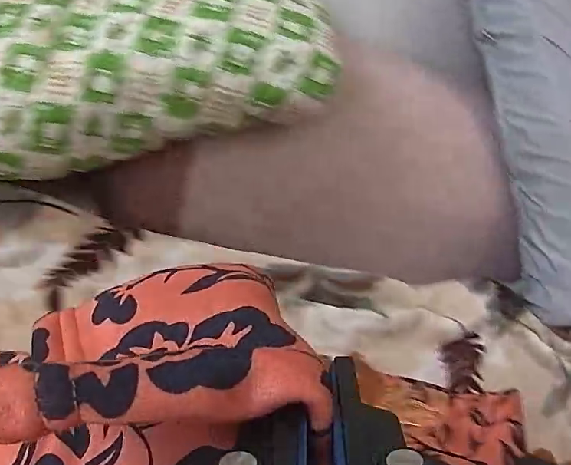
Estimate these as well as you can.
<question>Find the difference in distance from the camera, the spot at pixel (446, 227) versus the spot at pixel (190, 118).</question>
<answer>163 millimetres</answer>
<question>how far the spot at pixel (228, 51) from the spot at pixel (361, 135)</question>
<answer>199 millimetres</answer>
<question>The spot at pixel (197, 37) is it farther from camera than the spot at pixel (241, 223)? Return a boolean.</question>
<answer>false</answer>
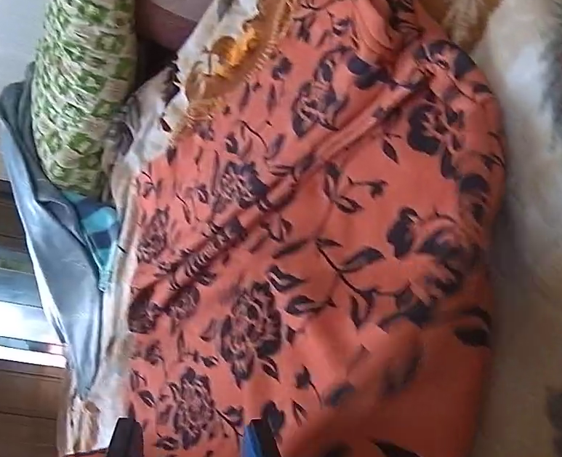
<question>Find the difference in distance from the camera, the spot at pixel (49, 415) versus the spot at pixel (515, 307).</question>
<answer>890 millimetres</answer>
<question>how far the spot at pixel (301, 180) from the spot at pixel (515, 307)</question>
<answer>188 millimetres</answer>
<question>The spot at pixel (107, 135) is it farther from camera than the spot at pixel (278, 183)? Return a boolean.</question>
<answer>true</answer>
